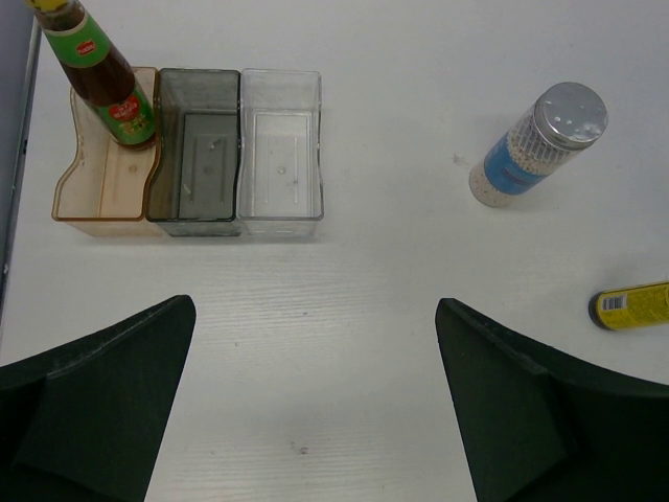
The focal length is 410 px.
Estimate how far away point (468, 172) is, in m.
0.47
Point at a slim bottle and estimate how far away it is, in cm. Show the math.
Pixel: (100, 75)
Endpoints: (71, 84), (119, 52)
Apparent size = sqrt((119 - 71)^2 + (84 - 52)^2) = 58 px
Physical size ≈ 4.9 cm
Depth = focal length * physical size / apparent size = 410 * 4.9 / 58 = 34.6 cm
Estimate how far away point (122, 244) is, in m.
0.42
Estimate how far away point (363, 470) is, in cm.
38.5
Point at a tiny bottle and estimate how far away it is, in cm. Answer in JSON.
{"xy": [568, 119], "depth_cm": 32.5}
